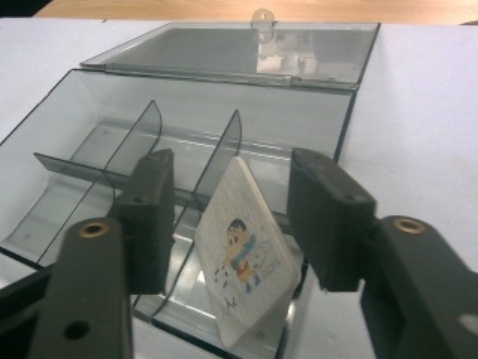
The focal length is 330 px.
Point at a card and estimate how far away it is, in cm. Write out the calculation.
Position in the image: (247, 262)
Edge pixels: (224, 176), (263, 319)
Size in pixels = sqrt((263 - 224)^2 + (319 - 176)^2) = 148 px
Real size ≈ 5.7 cm
Distance = focal length * real size / size in pixels = 330 * 5.7 / 148 = 12.7 cm
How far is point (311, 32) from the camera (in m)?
0.261
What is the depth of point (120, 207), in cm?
7.7
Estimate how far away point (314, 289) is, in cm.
14.2
